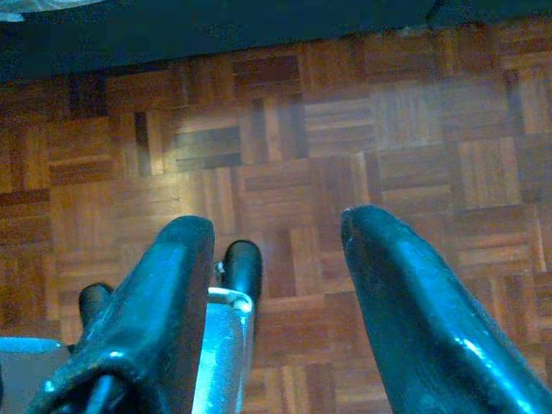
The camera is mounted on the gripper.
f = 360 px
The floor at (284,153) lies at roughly 66.8 cm from the camera.
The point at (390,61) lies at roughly 66.3 cm from the camera.
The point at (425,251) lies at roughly 7.0 cm from the camera.
